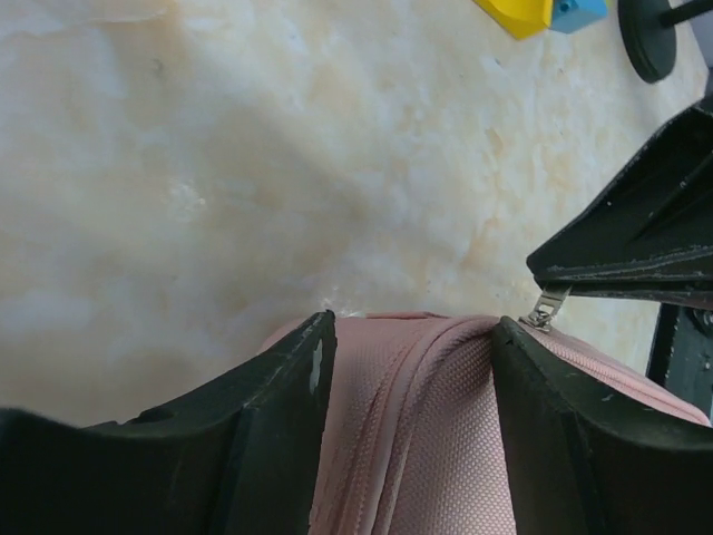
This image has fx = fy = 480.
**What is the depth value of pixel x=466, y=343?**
It's roughly 14.3 centimetres from the lens.

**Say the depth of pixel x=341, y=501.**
About 13.1 centimetres from the camera.

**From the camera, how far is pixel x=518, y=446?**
Approximately 10.6 centimetres.

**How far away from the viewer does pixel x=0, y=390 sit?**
I'd say 15.8 centimetres.

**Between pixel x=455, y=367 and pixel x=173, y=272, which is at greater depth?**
Pixel x=173, y=272 is further.

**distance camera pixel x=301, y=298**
It's 21.9 centimetres away.

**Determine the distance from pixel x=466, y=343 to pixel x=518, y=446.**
My estimate is 4.1 centimetres.

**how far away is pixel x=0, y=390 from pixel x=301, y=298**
Around 10.6 centimetres.

